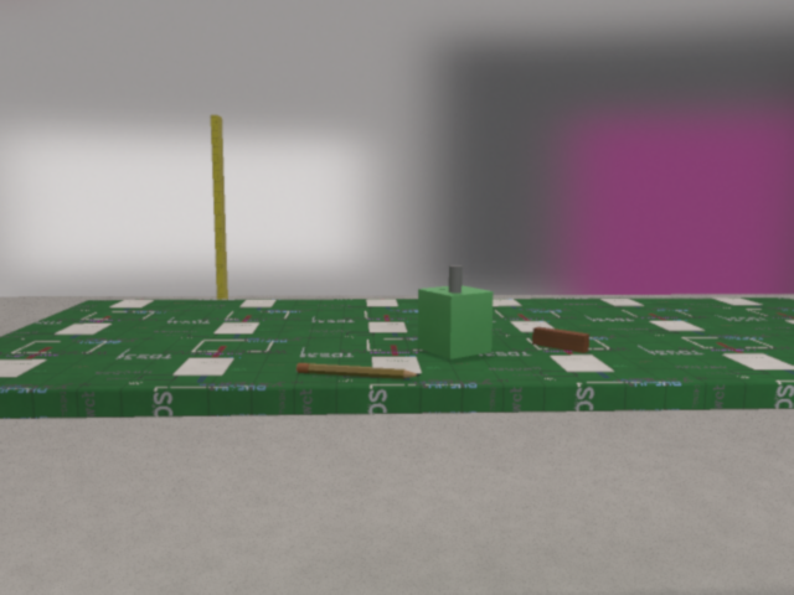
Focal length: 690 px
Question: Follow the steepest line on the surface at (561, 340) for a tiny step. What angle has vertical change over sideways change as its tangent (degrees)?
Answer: Approx. 89°.

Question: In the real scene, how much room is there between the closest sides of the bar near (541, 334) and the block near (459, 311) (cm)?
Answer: Approx. 7.3 cm.

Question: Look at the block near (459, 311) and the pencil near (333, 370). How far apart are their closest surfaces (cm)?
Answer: Approx. 9.8 cm.

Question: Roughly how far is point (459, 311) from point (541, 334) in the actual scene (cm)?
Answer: Approx. 13.5 cm.

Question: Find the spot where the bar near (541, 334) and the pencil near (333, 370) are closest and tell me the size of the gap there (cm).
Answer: Approx. 22.8 cm.

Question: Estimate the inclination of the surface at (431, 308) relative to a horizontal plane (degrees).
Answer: Approx. 90°.

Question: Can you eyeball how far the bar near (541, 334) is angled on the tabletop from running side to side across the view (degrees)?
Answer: Approx. 41°.

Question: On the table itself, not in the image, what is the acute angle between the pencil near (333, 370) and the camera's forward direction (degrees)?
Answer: Approx. 79°.

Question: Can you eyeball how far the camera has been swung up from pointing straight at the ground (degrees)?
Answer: Approx. 81°.

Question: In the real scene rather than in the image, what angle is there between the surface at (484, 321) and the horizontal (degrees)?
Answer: Approx. 90°.

